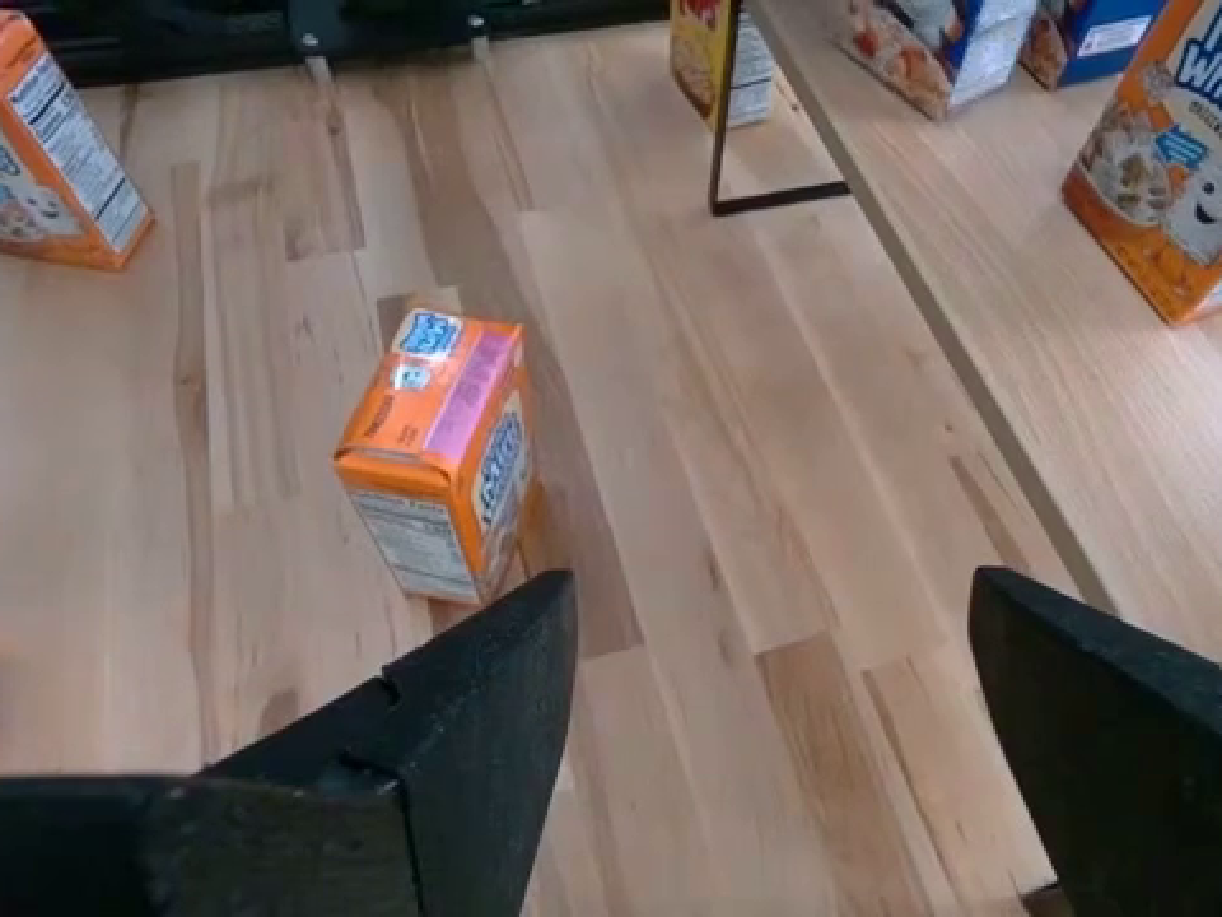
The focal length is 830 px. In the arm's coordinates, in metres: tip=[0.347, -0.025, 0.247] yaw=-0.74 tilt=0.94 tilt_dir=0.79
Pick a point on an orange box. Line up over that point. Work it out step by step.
Orange box: at (439, 454)
Going straight down, the gripper lands at: (695, 862)
Offset right in the picture ≈ -0.091 m
Offset up in the picture ≈ 0.104 m
Picture right, in the arm's axes = (cos(yaw), sin(yaw)) = (cos(-0.74), sin(-0.74)) = (0.738, -0.674)
Picture up, in the arm's axes = (-sin(yaw), cos(yaw)) = (0.674, 0.738)
Move = offset right * picture right + offset up * picture up = -0.091 * (0.738, -0.674) + 0.104 * (0.674, 0.738) = (0.003, 0.138) m
Target = tip + move = (0.347, -0.025) + (0.003, 0.138) = (0.350, 0.113) m
Length of the move = sqrt(0.003^2 + 0.138^2) = 0.138 m
Lined up before the move (within 0.02 m)? 0.138 >= 0.02, so no
